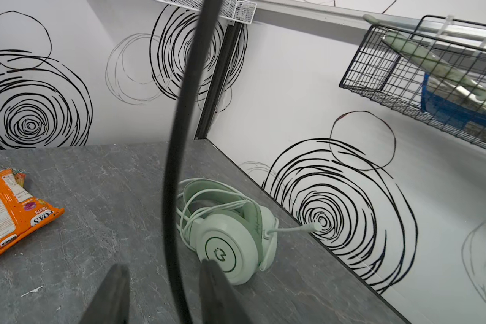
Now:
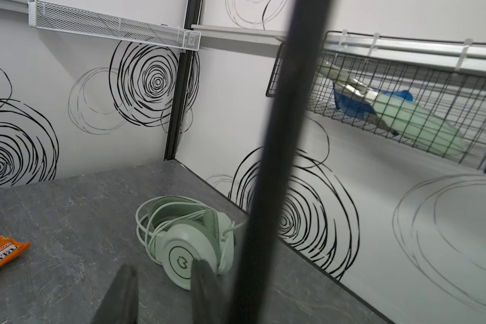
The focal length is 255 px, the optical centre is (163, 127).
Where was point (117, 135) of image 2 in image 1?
[152, 107]
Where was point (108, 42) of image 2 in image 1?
[153, 4]
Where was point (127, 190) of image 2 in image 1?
[159, 166]
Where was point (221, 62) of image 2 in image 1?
[274, 39]
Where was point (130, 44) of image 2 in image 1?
[176, 10]
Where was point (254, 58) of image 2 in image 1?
[317, 39]
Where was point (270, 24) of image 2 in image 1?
[344, 0]
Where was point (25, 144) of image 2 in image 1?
[60, 106]
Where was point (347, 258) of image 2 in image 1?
[394, 274]
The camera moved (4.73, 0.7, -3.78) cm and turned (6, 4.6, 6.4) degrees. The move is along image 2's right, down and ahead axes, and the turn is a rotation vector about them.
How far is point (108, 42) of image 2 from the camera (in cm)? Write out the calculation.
Match in image 1: (153, 4)
Lens distortion: small, but non-square pixels can throw off triangulation
Depth ≈ 71.1 cm
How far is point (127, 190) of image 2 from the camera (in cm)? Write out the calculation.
Match in image 1: (159, 166)
Lens distortion: small
Without the rotation = (159, 166) rotated by (-6, -4.6, -6.4) degrees = (144, 195)
Shift in x = 144 − 127 = 17 px
Pixels from centre = 144 − 163 = -19 px
Depth = (focal length × move right − pixels from centre × move ahead) ÷ shift = (255 × 4.73 − (-19) × (-3.78)) ÷ 17 = (1206.15 − 71.82) ÷ 17 = 1134.33 ÷ 17 = 66.7 cm
